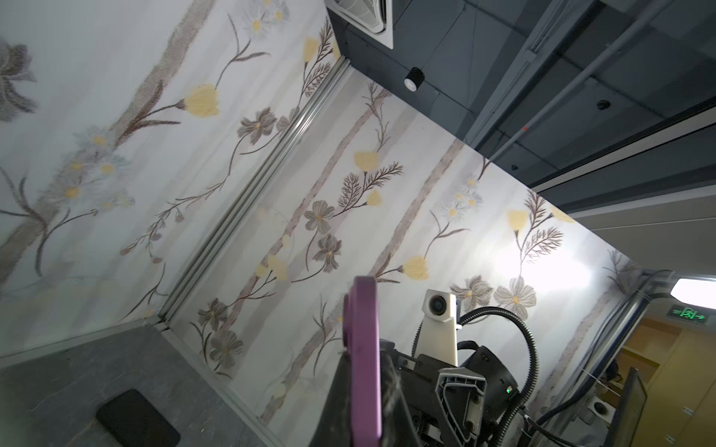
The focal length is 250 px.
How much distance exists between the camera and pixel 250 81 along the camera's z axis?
0.589 metres

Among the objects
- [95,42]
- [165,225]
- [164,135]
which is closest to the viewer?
[95,42]

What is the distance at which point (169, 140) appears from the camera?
0.516 metres

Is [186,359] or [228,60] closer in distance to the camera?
[228,60]

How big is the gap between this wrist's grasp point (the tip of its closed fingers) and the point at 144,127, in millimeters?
592

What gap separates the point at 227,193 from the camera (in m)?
0.747

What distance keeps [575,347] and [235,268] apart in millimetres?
1003

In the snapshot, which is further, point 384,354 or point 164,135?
point 164,135

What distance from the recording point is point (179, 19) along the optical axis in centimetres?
41.4

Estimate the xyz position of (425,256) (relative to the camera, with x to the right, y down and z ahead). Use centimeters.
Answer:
(17.3, 9.9, 73.2)

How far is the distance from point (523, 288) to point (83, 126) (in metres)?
0.987

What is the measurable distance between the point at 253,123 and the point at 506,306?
2.751 feet

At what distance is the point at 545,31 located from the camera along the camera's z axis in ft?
6.019

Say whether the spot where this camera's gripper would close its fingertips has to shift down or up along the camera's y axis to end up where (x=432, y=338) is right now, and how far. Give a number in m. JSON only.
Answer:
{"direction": "down", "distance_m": 0.078}

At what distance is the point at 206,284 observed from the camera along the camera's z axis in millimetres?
799

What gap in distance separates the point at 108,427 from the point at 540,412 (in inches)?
38.33

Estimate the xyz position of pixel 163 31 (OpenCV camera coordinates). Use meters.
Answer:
(-0.330, -0.287, 0.405)

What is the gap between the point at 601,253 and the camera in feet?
2.241

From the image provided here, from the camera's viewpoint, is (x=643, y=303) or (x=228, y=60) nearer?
(x=228, y=60)

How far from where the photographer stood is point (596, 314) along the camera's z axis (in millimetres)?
672

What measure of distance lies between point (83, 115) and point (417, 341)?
22.88 inches

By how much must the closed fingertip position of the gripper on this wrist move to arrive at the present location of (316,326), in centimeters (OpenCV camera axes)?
(-14.7, 24.6, 65.4)

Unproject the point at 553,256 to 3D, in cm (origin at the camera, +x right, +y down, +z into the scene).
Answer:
(52.1, 9.3, 69.7)

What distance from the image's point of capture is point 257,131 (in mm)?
698

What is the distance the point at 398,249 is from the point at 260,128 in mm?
510

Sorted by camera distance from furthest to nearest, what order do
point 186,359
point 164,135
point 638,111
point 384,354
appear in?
point 638,111, point 186,359, point 164,135, point 384,354

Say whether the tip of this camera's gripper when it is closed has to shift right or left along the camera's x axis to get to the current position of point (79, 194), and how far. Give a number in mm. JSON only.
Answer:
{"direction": "left", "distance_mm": 506}
